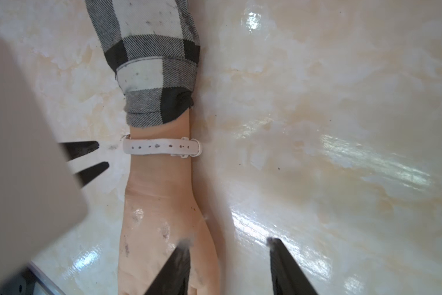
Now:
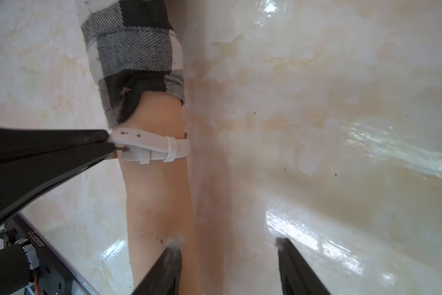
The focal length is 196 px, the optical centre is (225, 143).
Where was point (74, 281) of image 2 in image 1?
[39, 284]
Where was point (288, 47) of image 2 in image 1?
[243, 61]
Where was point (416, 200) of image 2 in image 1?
[337, 188]
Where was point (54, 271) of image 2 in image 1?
[16, 274]
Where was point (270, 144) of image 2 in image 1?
[227, 142]
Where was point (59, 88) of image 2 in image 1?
[31, 86]
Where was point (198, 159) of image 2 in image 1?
hidden
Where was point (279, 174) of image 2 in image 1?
[235, 169]
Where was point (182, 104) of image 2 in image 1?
moved
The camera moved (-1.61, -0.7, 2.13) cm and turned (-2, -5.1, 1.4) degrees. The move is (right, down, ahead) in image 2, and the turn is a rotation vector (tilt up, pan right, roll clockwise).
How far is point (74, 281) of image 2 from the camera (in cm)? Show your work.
In image 1: (39, 284)
Lens distortion: small, but non-square pixels can throw off triangulation
Depth ≈ 27.1 cm
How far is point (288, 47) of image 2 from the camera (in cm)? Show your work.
In image 1: (243, 61)
Lens distortion: small, but non-square pixels can throw off triangulation
Depth ≈ 13.3 cm
